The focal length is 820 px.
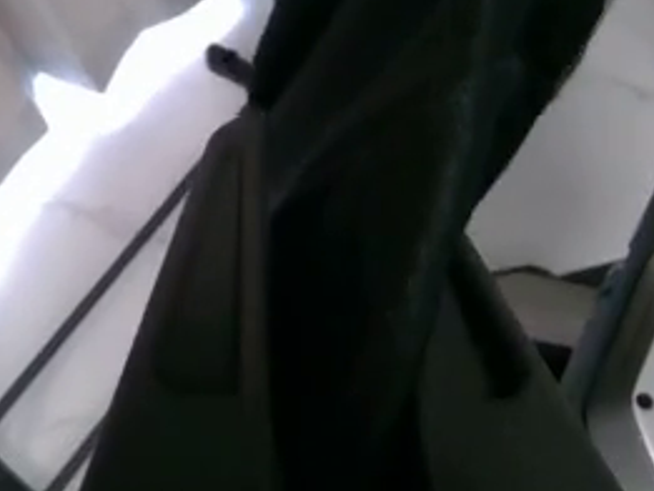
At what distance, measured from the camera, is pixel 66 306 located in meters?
1.186

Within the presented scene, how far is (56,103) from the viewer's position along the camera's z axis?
127.6 centimetres

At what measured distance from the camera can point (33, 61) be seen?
3.934 feet

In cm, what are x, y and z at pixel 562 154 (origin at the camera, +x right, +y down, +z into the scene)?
(33.5, -13.4, 121.2)

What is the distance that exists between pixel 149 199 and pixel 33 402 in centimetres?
34.7

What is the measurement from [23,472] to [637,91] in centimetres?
103.3

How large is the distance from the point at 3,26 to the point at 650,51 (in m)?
0.972

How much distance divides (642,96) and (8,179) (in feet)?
3.218

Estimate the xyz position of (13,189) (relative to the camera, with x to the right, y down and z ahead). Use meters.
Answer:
(-0.505, -0.089, 1.260)

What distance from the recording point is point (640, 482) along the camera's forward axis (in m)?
0.378

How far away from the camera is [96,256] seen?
1222mm

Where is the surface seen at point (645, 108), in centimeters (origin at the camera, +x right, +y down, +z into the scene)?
(46.1, -20.2, 123.7)

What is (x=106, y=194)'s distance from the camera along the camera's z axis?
1261 millimetres

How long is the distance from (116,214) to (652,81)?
837 millimetres

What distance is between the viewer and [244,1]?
1398 millimetres

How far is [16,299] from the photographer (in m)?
1.191

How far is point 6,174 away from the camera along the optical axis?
1.241 meters
